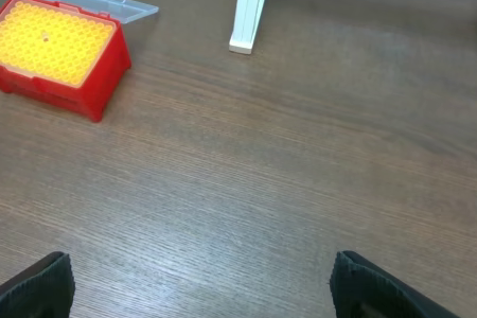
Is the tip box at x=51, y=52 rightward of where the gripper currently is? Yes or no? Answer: No.
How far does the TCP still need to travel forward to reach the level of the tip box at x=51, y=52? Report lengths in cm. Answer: 24.9
